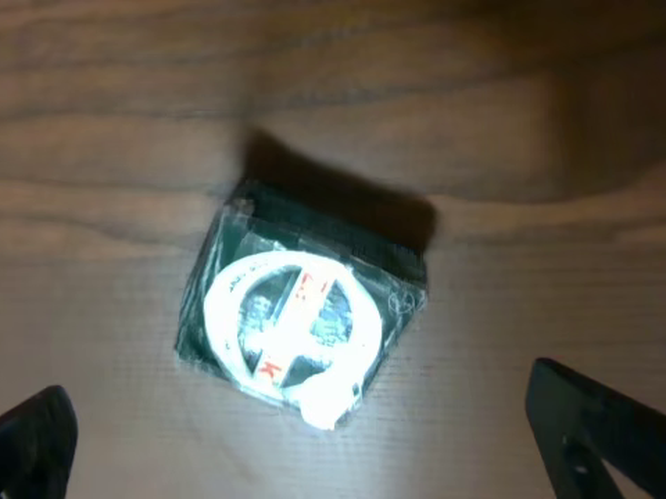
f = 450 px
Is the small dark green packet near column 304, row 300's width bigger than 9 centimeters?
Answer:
Nope.
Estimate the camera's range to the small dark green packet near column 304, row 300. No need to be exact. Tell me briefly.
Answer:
The small dark green packet near column 304, row 300 is at a depth of 13 centimeters.
